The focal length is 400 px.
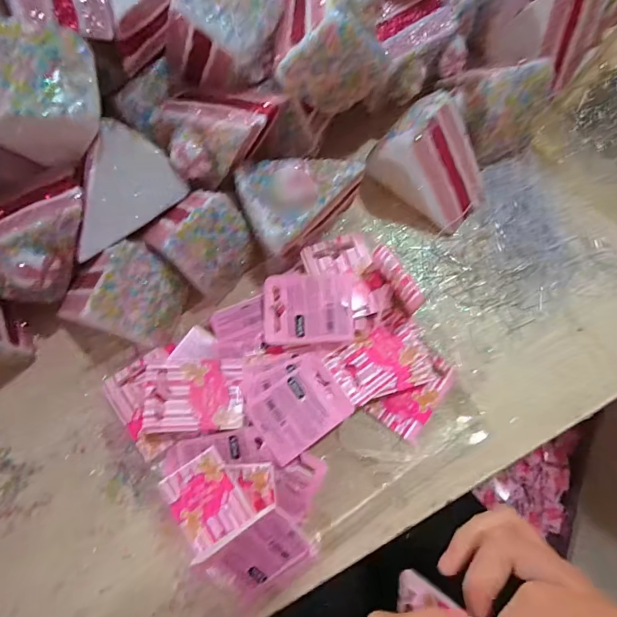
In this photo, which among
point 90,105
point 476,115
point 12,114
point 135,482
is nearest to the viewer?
point 12,114

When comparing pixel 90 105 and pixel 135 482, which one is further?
pixel 135 482

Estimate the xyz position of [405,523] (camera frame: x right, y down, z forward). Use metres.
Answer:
(0.062, 0.138, 0.257)

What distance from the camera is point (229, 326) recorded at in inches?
10.84

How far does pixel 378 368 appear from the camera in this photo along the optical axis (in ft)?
0.872

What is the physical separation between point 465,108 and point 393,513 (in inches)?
11.42

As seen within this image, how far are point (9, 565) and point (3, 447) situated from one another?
0.073 m

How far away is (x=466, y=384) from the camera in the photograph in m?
0.279

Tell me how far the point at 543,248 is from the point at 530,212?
0.030 metres

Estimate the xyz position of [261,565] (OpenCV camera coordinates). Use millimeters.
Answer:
(-27, 151, 236)

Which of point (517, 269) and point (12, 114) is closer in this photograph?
point (12, 114)

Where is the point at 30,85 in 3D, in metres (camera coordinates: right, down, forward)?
(-0.141, -0.113, 0.203)

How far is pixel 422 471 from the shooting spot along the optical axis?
0.264 m

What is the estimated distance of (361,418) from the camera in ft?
0.891

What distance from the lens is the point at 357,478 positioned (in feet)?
0.860

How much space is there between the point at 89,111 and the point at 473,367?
0.288 meters

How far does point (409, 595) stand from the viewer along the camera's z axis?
236mm

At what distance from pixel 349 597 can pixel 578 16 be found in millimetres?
476

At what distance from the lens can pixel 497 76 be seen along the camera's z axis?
0.899 feet

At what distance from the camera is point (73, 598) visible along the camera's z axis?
0.245 meters

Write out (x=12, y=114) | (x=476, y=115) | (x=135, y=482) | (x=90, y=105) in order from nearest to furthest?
(x=12, y=114), (x=90, y=105), (x=135, y=482), (x=476, y=115)

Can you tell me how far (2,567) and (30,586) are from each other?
0.075 ft

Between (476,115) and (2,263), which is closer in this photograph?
(2,263)
